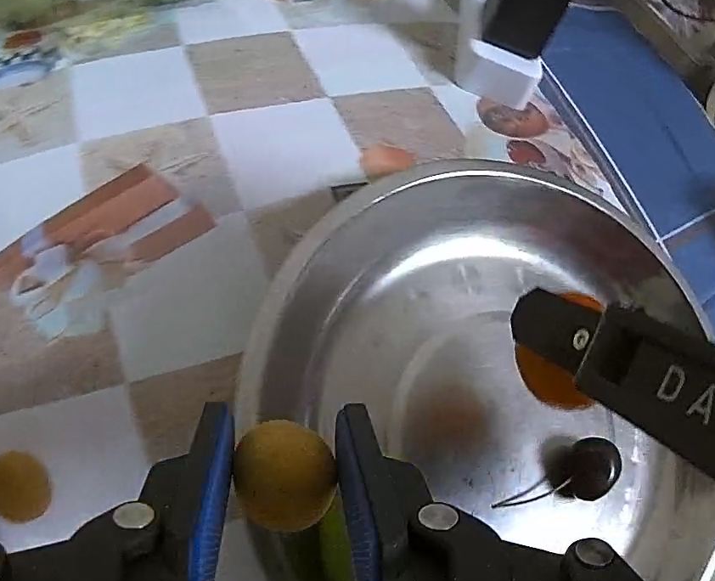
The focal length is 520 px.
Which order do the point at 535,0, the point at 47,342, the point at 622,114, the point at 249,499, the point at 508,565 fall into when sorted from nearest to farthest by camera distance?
the point at 508,565, the point at 249,499, the point at 47,342, the point at 535,0, the point at 622,114

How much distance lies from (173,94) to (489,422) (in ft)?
0.711

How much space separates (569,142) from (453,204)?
129mm

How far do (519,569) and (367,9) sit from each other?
330 millimetres

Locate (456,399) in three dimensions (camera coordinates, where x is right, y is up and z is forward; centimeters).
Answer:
(4.1, -4.4, 20.9)

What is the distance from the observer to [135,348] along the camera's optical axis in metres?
0.186

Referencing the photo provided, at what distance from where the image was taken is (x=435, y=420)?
0.666ft

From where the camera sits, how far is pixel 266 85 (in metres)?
0.258

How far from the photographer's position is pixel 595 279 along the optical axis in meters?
0.245

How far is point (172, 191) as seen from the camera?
0.714 ft

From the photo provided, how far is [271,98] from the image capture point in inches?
10.04

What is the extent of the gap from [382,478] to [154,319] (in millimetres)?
136

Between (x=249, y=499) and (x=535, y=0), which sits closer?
(x=249, y=499)

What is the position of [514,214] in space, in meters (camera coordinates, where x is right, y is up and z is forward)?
(0.074, 0.035, 0.237)

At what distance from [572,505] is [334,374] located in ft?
0.397

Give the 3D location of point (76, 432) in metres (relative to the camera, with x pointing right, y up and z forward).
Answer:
(-0.102, -0.054, 0.167)

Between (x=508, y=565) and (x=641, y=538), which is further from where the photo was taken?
(x=641, y=538)

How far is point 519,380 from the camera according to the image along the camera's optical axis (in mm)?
220

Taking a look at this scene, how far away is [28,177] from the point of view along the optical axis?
0.202m

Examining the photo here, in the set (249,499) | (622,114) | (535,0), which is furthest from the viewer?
(622,114)

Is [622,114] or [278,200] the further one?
[622,114]

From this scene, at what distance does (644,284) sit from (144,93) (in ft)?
0.892

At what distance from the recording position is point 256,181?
0.230 m
